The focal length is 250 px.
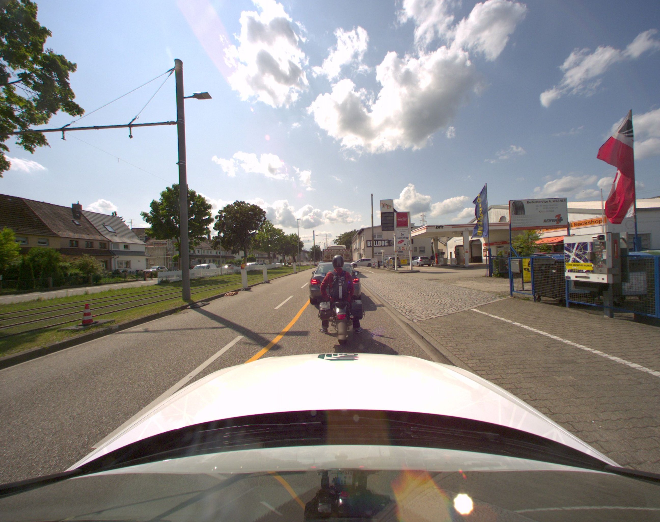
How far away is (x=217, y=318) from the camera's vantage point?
23.2ft

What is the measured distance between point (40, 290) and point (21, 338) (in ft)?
69.2

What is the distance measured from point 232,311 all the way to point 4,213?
38307 millimetres

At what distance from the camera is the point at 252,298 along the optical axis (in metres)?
10.6

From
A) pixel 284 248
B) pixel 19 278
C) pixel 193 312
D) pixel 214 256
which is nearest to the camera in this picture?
pixel 193 312

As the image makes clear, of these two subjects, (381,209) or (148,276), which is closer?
(381,209)

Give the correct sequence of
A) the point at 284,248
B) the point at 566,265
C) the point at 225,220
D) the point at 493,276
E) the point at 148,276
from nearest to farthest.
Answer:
the point at 566,265, the point at 493,276, the point at 148,276, the point at 225,220, the point at 284,248

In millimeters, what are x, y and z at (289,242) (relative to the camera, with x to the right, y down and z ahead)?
(-13386, -5016, 73661)

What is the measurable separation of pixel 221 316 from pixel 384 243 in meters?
44.7

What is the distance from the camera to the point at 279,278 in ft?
73.5

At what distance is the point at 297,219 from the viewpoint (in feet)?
137

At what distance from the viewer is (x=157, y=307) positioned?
8862 millimetres

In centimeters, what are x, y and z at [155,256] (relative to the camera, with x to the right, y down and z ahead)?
(-3501, -65, 4816)

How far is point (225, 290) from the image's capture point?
549 inches

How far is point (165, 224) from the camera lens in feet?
75.6

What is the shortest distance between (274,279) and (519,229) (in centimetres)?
1833

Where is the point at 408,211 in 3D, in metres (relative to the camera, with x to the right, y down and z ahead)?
(7.58, -4.88, 25.49)

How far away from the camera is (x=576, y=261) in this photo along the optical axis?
567 cm

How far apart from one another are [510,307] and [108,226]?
52.4m

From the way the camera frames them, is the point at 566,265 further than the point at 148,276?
No

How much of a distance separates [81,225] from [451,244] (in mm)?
60070

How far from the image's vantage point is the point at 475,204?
17.4 m

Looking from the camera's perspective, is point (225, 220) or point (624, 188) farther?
point (225, 220)
